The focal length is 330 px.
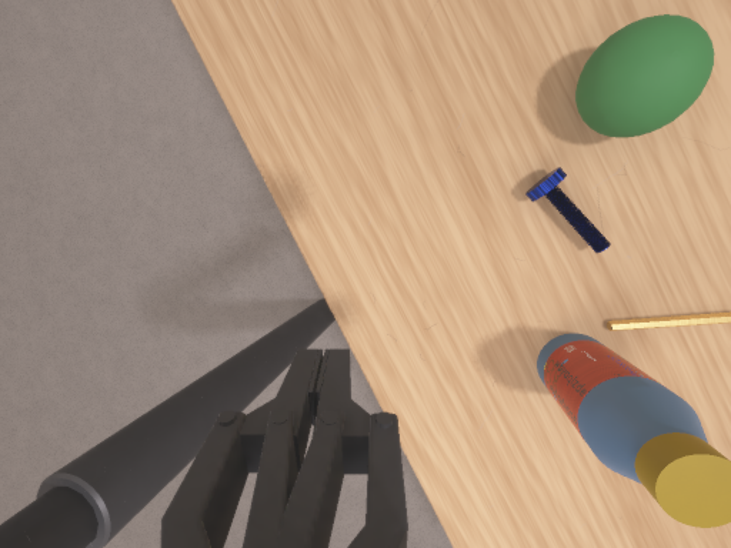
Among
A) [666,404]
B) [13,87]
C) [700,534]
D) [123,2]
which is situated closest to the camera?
[666,404]

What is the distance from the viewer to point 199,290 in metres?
1.194

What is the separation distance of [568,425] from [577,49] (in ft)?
0.832

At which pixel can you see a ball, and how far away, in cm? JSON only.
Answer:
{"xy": [644, 76], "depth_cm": 15.6}

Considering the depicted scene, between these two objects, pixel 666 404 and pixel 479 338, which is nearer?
pixel 666 404

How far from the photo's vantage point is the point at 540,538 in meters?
0.254

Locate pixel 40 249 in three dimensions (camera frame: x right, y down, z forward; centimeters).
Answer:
(-129.8, -10.0, 131.0)

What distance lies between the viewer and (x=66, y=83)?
46.51 inches

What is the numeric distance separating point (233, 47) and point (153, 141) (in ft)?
3.749

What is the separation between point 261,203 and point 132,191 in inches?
20.20

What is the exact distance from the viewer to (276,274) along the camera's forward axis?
3.694 ft

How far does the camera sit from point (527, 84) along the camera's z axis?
8.38 inches

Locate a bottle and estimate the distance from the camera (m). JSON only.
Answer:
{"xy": [638, 428], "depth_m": 0.140}

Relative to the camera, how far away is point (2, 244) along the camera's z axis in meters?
1.346

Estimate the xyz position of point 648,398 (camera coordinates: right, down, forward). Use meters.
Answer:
(0.127, 0.056, 0.147)

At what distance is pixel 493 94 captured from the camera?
0.218 m

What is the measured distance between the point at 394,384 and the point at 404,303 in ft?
0.219

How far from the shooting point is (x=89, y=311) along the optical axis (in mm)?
1306

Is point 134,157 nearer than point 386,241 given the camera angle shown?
No

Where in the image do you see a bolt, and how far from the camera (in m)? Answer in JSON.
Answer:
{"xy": [567, 209], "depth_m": 0.204}
